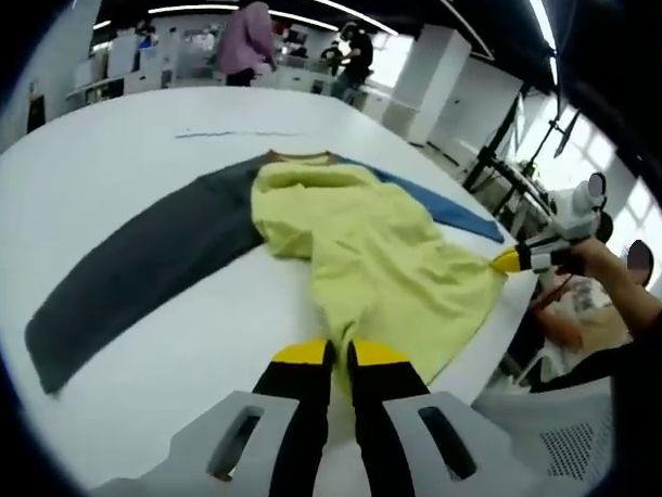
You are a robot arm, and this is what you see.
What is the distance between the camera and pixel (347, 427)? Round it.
around 13 centimetres
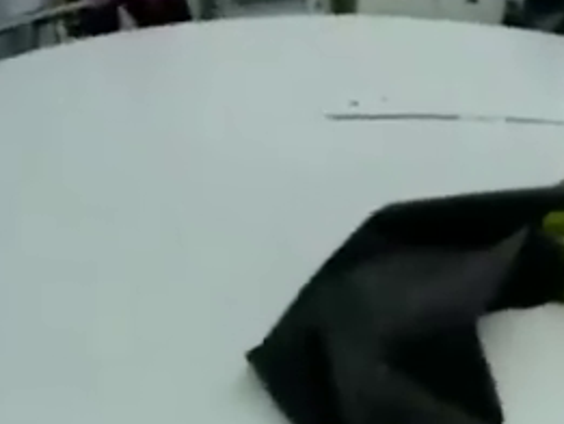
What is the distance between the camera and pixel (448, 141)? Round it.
around 38 centimetres
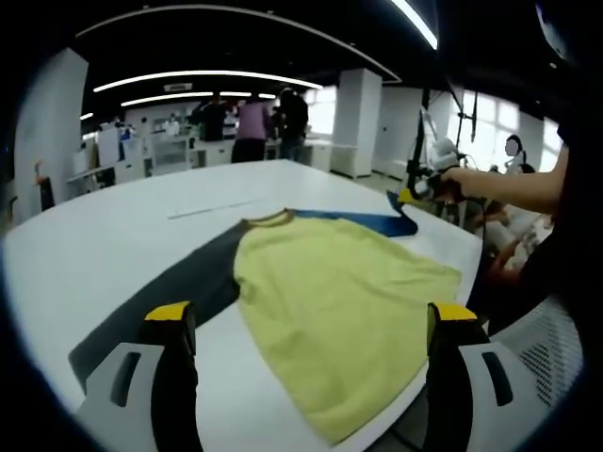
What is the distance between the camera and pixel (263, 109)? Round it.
around 216 centimetres
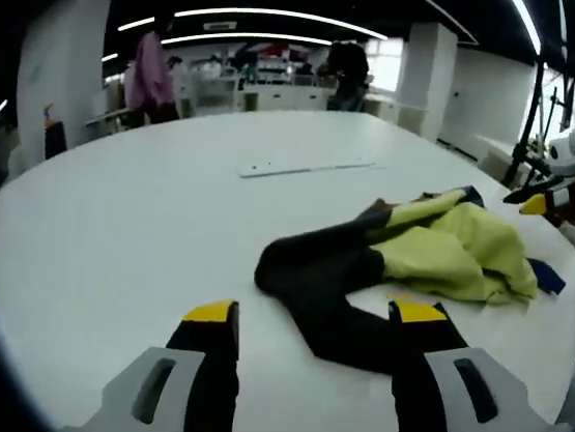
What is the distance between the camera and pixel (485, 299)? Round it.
around 16 centimetres
